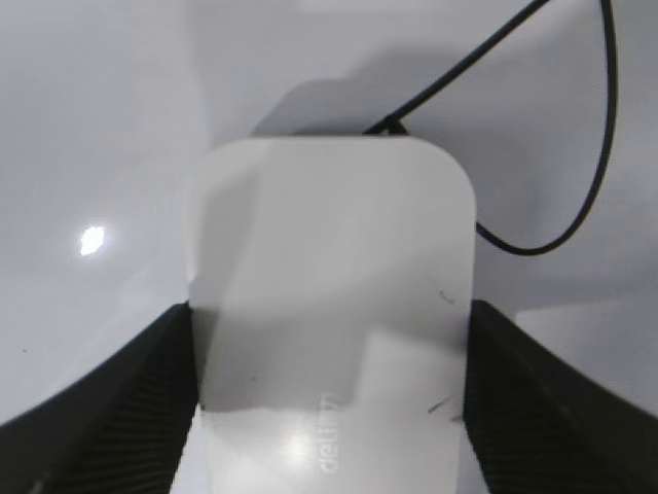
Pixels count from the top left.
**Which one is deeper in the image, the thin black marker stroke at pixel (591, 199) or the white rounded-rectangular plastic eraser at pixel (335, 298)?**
the thin black marker stroke

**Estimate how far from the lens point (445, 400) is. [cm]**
11.2cm

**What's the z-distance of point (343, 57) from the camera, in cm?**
12.7cm

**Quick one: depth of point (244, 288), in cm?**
10.9cm

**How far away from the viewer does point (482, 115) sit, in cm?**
12.9cm

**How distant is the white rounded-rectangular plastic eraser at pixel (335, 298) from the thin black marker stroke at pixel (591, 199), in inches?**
3.0in

